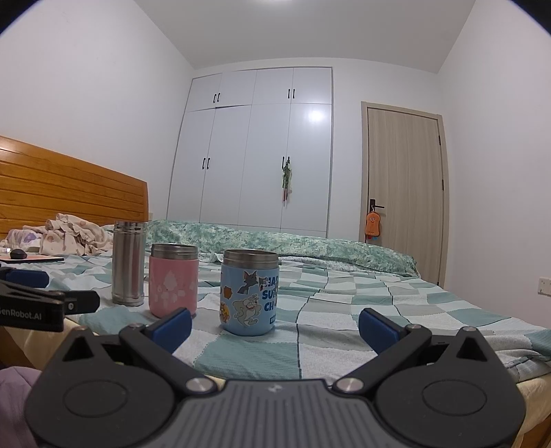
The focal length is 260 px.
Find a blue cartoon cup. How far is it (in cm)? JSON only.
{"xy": [249, 279], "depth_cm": 32.6}
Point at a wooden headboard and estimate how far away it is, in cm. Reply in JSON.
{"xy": [65, 184], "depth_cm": 123.3}
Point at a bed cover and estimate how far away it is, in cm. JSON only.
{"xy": [314, 341], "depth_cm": 31.3}
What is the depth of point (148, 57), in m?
1.789
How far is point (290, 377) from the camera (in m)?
0.208
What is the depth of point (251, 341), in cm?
30.4
